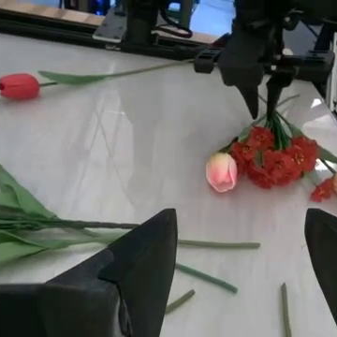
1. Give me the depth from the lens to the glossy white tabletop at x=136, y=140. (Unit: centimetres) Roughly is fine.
It's about 40 centimetres away.
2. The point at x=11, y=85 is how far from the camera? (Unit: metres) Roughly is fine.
About 0.42 metres from the camera.
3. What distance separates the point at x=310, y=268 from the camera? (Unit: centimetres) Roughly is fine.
The point at x=310, y=268 sits about 28 centimetres away.
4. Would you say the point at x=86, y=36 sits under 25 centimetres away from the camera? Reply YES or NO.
NO
